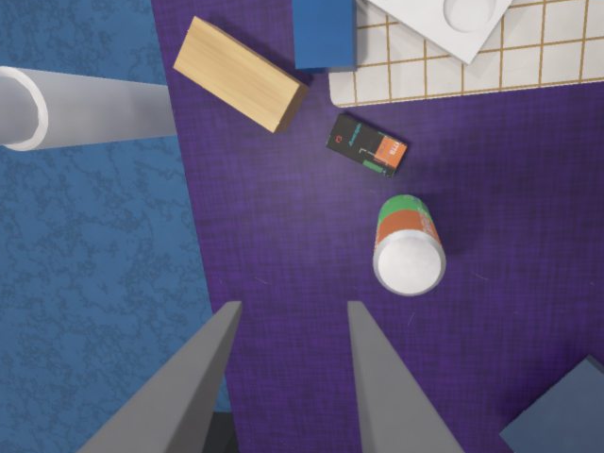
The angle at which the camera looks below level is 69°.
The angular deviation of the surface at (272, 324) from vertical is 90°.
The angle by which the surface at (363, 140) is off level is 0°.
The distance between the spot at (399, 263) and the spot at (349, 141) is 147mm.
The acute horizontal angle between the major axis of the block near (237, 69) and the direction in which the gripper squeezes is 32°.
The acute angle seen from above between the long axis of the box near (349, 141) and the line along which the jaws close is 24°.
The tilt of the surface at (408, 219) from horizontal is 90°.
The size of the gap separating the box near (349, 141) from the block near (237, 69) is 41mm.
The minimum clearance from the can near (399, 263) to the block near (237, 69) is 128mm.
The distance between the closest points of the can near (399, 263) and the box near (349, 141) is 22mm.
